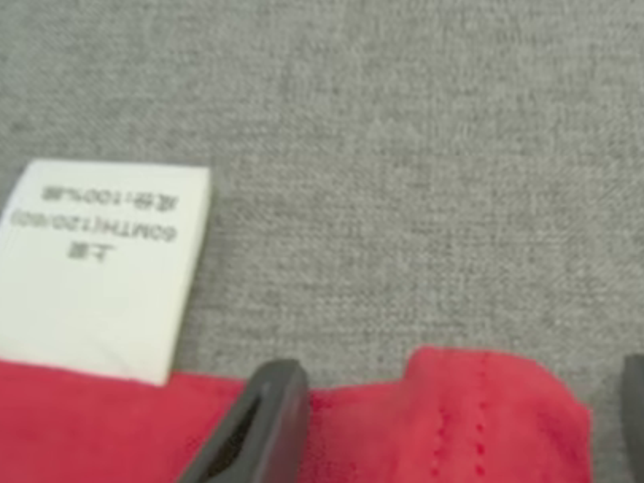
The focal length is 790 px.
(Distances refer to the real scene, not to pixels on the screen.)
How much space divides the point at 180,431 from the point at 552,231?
6.0 centimetres

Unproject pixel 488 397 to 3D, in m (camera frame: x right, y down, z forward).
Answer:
(0.020, 0.019, 0.091)

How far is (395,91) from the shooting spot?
0.136 meters

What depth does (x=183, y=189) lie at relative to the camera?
119mm

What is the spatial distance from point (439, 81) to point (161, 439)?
0.075 metres

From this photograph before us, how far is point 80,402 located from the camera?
0.340 feet

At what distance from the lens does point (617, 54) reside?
0.137 m

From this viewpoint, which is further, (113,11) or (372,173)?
(113,11)

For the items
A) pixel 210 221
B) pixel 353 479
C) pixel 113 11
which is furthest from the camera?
pixel 113 11

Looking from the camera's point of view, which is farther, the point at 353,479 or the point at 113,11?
the point at 113,11

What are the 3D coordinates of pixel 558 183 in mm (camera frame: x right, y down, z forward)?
(37, -9, 120)

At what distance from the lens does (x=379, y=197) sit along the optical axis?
122 millimetres

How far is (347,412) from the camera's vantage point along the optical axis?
0.099 m

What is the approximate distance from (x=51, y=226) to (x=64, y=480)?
0.037 meters

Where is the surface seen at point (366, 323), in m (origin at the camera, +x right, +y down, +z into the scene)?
(0.006, 0.011, 0.109)

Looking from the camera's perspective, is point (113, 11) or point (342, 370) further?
point (113, 11)

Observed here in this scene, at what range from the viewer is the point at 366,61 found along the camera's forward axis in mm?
141

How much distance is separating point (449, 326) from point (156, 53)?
0.076m

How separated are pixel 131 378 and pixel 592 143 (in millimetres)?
78

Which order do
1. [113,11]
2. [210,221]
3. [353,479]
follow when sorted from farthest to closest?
[113,11], [210,221], [353,479]

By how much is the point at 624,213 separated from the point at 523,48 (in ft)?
0.131

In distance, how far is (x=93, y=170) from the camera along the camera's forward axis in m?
0.123

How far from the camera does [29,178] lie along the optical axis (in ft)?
0.404
